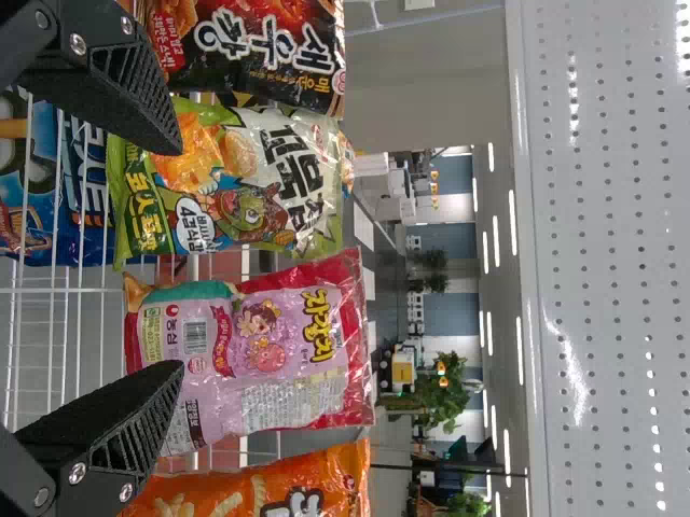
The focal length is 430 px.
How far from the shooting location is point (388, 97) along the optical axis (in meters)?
1.822

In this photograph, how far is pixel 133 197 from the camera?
33.6 cm

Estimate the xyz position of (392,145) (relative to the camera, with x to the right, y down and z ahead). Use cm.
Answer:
(23.9, -61.4, 236.0)

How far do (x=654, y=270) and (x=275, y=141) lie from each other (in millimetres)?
368

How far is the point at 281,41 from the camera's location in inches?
15.97

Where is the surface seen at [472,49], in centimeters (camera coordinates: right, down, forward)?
(47.1, -79.8, 162.0)

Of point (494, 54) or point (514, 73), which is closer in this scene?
point (514, 73)

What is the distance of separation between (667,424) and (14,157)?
61.8 centimetres

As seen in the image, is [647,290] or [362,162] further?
[362,162]

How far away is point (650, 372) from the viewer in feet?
1.222

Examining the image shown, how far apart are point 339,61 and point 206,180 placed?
0.183m

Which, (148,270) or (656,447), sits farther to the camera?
(148,270)

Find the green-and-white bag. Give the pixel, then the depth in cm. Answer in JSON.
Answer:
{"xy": [237, 182], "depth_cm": 38.5}

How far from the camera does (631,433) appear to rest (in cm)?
37.1

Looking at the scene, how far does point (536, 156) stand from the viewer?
0.403m

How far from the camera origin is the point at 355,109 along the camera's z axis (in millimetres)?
1928

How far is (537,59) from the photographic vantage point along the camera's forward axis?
16.10 inches

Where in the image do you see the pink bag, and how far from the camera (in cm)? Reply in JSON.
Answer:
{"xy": [252, 350], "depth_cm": 35.6}

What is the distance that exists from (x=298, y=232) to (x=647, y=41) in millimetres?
374
